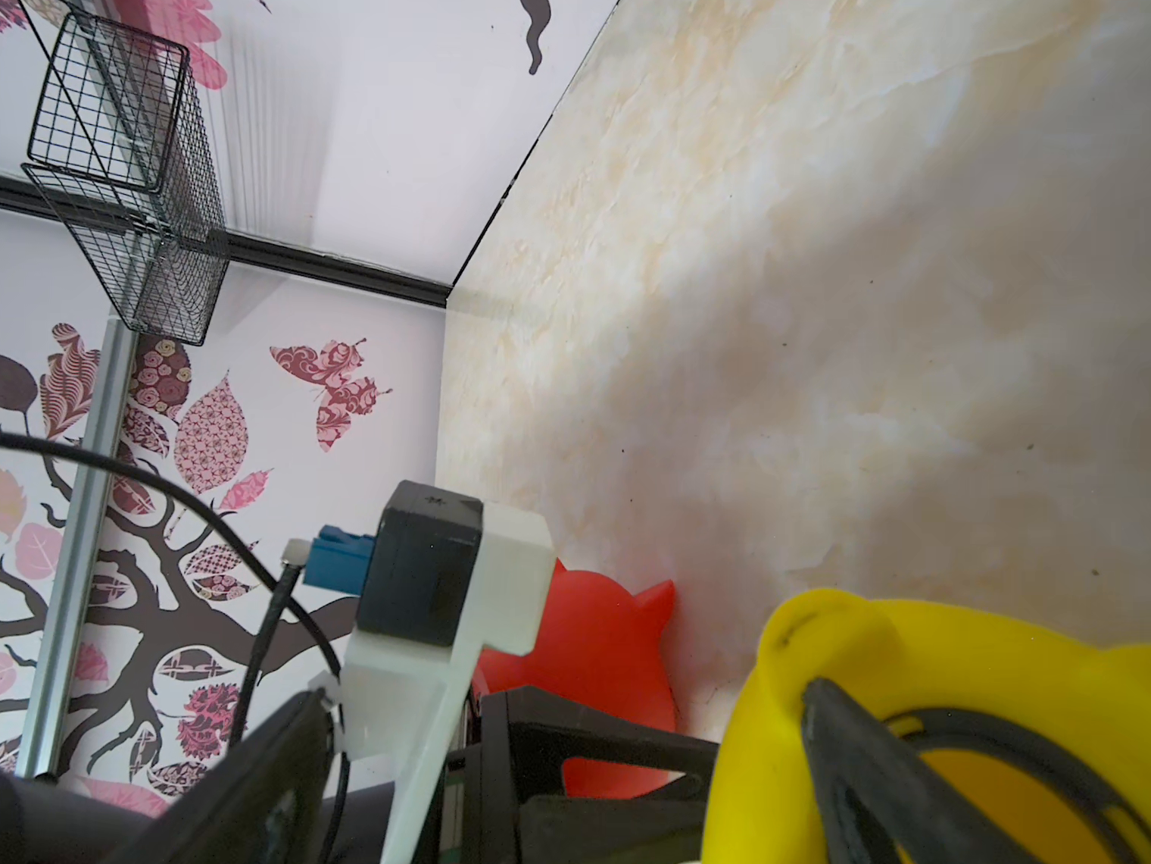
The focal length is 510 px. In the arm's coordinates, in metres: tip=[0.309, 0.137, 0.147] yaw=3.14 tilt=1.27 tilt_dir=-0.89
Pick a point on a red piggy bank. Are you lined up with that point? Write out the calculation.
Red piggy bank: pixel (594, 659)
Spot straight below the gripper: (733, 706)
Error right in the picture ≈ -0.121 m
Error up in the picture ≈ 0.005 m
Picture right, in the arm's axes = (cos(yaw), sin(yaw)) = (cos(3.14), sin(3.14)) = (-1.000, 0.002)
Picture up, in the arm's axes = (-sin(yaw), cos(yaw)) = (-0.002, -1.000)
Move = error right × picture right + error up × picture up = -0.121 × (-1.000, 0.002) + 0.005 × (-0.002, -1.000) = (0.121, -0.005) m
Goal = tip + move = (0.309, 0.137) + (0.121, -0.005) = (0.430, 0.132) m
Distance to move = √(0.121² + (-0.005)²) = 0.121 m
Lined up (within 0.02 m)? 0.121 ≥ 0.02, so no
